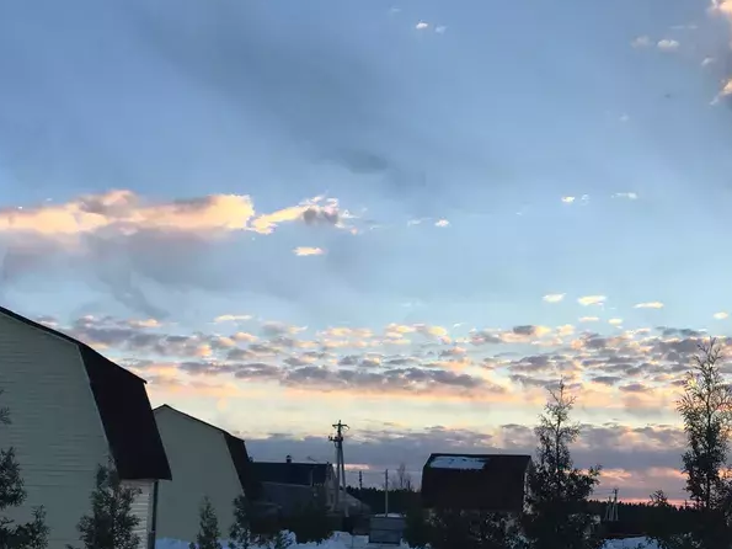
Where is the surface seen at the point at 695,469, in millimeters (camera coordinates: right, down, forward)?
(3180, 1888, 8654)

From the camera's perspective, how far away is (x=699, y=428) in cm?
886

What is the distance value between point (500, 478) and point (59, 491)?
4886 cm

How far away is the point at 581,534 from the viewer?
15.2 meters

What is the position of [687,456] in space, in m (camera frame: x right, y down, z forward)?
(3.12, 1.77, 8.72)

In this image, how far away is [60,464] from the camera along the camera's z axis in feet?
81.9

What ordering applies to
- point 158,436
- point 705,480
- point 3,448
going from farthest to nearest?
point 158,436, point 3,448, point 705,480

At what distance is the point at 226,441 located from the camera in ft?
154

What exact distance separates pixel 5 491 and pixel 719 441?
8159mm

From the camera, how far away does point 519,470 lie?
68.6 metres

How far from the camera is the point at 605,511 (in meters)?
18.0

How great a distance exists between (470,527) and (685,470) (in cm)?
1389

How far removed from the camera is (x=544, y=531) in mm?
15132

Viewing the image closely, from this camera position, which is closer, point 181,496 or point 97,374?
point 97,374

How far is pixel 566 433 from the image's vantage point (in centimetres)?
1627

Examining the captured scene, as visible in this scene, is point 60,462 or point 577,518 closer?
point 577,518

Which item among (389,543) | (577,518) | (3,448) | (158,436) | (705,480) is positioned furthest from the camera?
(389,543)

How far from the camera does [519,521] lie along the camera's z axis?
1586cm

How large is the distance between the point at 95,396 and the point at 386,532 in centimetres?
4961

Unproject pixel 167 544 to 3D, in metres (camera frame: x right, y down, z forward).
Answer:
(-8.99, 12.26, 39.79)

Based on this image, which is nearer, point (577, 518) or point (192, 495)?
point (577, 518)

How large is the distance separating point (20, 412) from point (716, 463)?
21276mm

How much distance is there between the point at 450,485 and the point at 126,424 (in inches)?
1706
